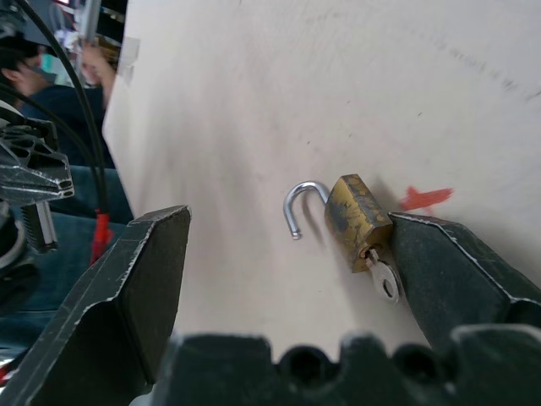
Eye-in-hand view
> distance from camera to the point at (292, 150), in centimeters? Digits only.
14.9
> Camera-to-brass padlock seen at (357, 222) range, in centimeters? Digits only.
9.8
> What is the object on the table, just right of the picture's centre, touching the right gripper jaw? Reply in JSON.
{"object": "padlock"}
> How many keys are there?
There is one key.
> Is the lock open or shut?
The lock is open.
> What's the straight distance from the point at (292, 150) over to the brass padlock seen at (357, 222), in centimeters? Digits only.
6.1
